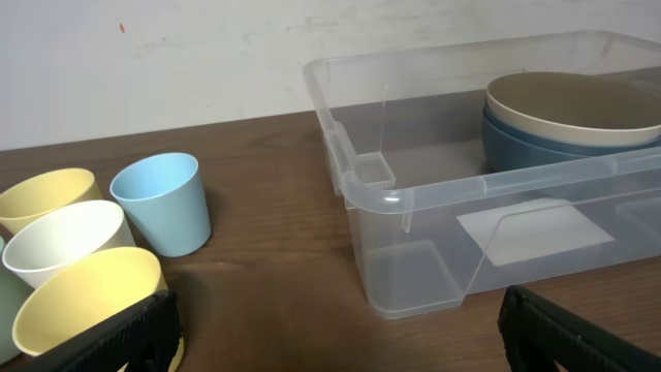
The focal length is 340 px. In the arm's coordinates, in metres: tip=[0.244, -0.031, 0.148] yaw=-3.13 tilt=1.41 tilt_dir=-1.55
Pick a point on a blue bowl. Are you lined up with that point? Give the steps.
Blue bowl: at (527, 150)
Going straight down, the gripper lands: below the picture
Gap right in the picture ≈ 0.188 m
Gap up in the picture ≈ 0.234 m
Picture right, in the arm's axes = (cos(yaw), sin(yaw)) = (cos(-3.13), sin(-3.13)) = (-1.000, -0.012)
Picture up, in the arm's axes = (-sin(yaw), cos(yaw)) = (0.012, -1.000)
Move = gap right · picture right + gap up · picture up = 0.188 · (-1.000, -0.012) + 0.234 · (0.012, -1.000) = (-0.185, -0.236) m
Goal = tip + move = (0.244, -0.031) + (-0.185, -0.236) = (0.059, -0.267) m
Distance to move = √((-0.185)² + (-0.236)²) = 0.300 m
Lined up (within 0.02 m)? 0.300 ≥ 0.02, so no
